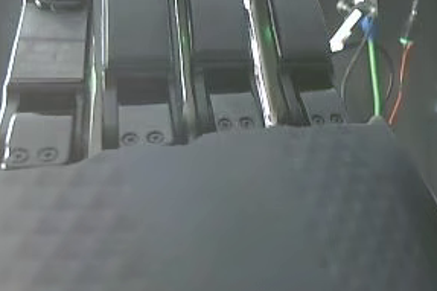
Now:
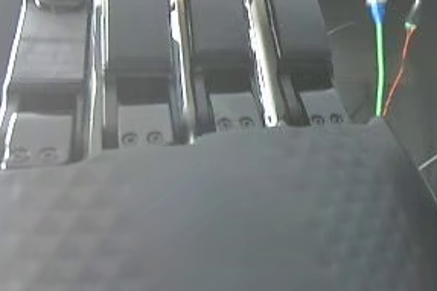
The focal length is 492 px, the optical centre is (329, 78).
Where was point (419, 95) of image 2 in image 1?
[415, 122]
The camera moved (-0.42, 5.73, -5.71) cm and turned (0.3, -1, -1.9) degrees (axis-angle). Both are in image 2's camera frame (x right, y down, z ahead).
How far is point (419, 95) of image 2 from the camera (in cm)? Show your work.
Match in image 1: (415, 122)
Lens distortion: small
Corrected for the turn = (415, 122) rotated by (-0.3, 1, 1.9) degrees = (422, 128)
Shift in y = 128 - 95 = 33 px
Pixels from centre = 128 - 78 = 50 px
Depth = (focal length × move down - pixels from centre × move ahead) / shift = (492 × 5.73 - 50 × (-5.71)) / 33 = (2819.16 - (-285.5)) / 33 = 3104.66 / 33 = 94.1 cm
